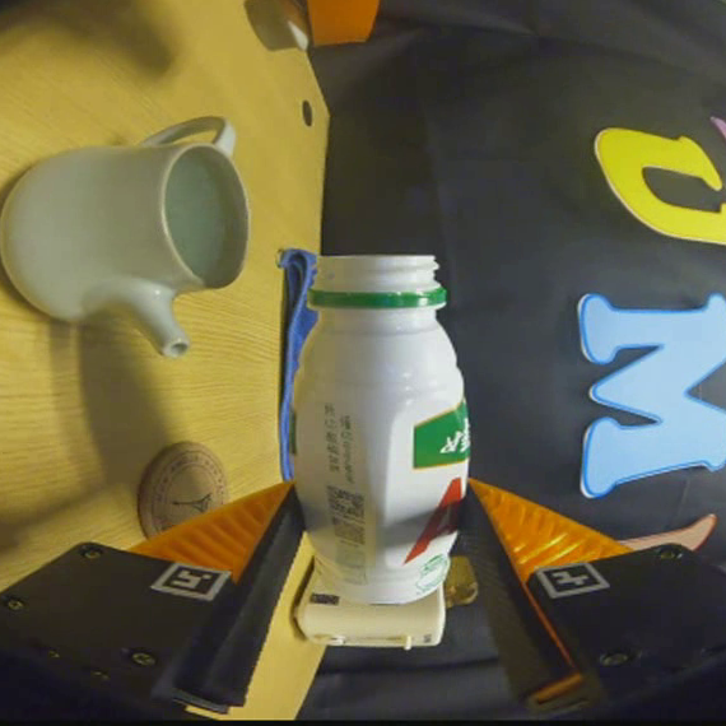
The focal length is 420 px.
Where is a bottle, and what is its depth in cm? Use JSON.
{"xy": [378, 399], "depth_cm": 10.5}
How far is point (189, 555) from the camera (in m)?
0.09
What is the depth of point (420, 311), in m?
0.11
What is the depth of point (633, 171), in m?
0.53
